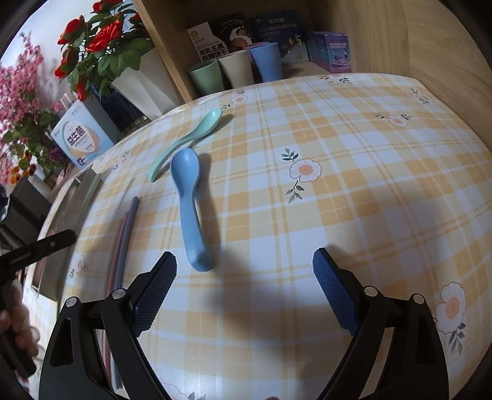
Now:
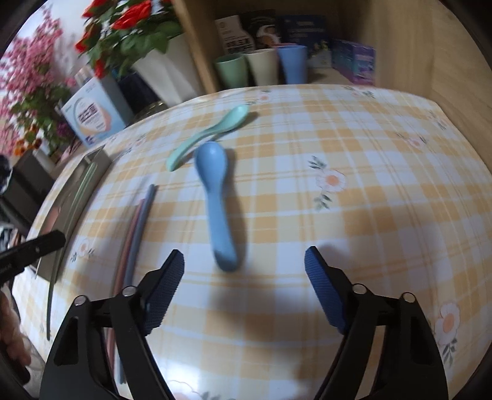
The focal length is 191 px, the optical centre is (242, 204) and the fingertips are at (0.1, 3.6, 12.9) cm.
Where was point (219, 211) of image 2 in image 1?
[192, 215]
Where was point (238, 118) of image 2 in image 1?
[212, 122]
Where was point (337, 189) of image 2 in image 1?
[311, 178]
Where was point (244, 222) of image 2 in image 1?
[218, 222]
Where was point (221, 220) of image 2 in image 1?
[194, 223]
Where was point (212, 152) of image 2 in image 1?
[186, 158]
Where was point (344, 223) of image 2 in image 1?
[319, 212]
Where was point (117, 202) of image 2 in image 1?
[107, 218]
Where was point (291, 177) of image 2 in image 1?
[263, 173]
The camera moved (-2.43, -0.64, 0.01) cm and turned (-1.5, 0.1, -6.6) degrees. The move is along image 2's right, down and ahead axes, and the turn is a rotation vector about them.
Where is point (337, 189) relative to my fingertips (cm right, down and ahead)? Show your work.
Match in image 1: (311, 178)
Lens distortion: too large to triangulate
Depth by eye: about 16.0 cm
Right of the camera: about 8.7 cm
Down from the camera: about -1.4 cm
From the fingertips = (right, down, depth) - fingertips = (8.7, -1.4, 16.0) - (0.1, 3.6, 12.9) = (8.6, -5.0, 3.1) cm
Would the fingertips close on that exact spot? no
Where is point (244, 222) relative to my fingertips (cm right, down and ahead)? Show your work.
Match in image 1: (218, 222)
Lens distortion: small
Without the rotation = (218, 222) rotated by (1.5, -0.1, 6.6) degrees = (216, 214)
Shift in x = 216 - 244 = -28 px
Pixels from centre = 216 - 242 = -26 px
Depth = (focal length * move right - pixels from centre * move ahead) / shift = (191 * (-2.43) - (-26) * 0.01) / (-28) = (-464.13 - (-0.26)) / (-28) = -463.87 / (-28) = 16.6 cm
Right of the camera = (x - centre x) * depth / focal length = (244 - 242) * 16.6 / 191 = 0.2 cm
Down from the camera = (y - centre y) * depth / focal length = (222 - 204) * 16.6 / 191 = 1.6 cm
From the fingertips = (right, down, depth) - fingertips = (0.2, 1.6, 16.6) - (0.1, 3.6, 12.9) = (0.1, -2.0, 3.7) cm
Would the fingertips close on that exact spot? no
